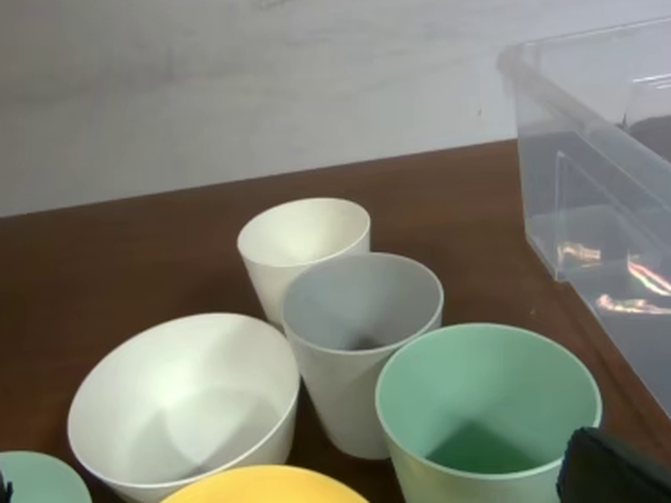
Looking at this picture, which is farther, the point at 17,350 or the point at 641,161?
the point at 17,350

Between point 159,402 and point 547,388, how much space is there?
0.219m

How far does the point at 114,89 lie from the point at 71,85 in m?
0.044

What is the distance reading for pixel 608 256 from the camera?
31.2 cm

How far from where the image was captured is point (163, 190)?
24.89 inches

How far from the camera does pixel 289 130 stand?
0.603 metres

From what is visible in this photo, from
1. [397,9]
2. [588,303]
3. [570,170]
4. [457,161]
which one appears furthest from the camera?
[457,161]

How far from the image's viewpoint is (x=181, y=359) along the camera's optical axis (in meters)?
0.353

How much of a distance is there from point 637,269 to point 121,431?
0.277 m

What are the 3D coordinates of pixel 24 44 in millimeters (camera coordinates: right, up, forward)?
(-307, 205, 553)

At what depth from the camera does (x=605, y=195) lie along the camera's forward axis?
292 mm

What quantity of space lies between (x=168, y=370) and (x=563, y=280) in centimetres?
26.1

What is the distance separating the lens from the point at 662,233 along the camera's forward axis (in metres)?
0.241

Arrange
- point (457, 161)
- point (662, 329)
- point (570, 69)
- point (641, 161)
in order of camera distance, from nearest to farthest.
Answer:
point (641, 161)
point (662, 329)
point (570, 69)
point (457, 161)

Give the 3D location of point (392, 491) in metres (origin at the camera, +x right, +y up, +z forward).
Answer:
(0.026, -0.114, 0.280)

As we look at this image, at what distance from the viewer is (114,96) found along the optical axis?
580mm

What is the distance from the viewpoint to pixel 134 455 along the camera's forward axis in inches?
12.39

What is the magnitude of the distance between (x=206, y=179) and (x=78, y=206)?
0.151 m

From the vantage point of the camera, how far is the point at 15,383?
386mm

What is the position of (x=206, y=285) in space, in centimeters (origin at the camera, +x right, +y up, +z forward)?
(-10.3, -2.7, 45.8)

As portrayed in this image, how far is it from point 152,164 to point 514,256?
387 mm

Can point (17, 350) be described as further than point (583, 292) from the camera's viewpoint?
Yes

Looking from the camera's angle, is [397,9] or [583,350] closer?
[583,350]
